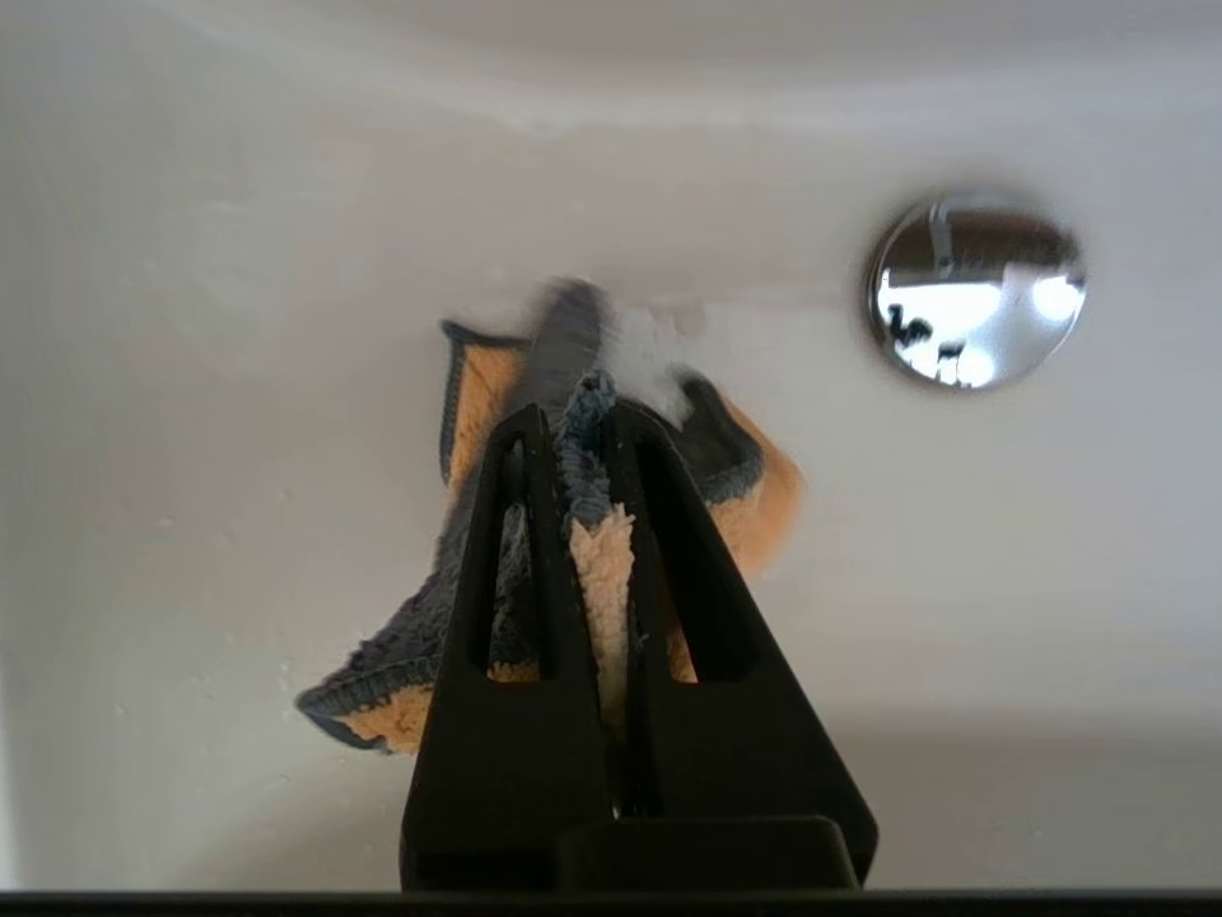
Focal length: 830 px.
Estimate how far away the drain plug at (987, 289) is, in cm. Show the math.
Real size ≈ 7.2 cm
Edge pixels: (864, 296), (1086, 285)
Size in pixels = √((1086 - 864)² + (296 - 285)²) = 222 px
Distance from the camera = focal length × real size / size in pixels = 830 × 7.2 / 222 = 26.9 cm
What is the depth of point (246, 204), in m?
0.298
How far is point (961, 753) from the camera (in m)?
0.294
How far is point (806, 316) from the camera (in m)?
0.295
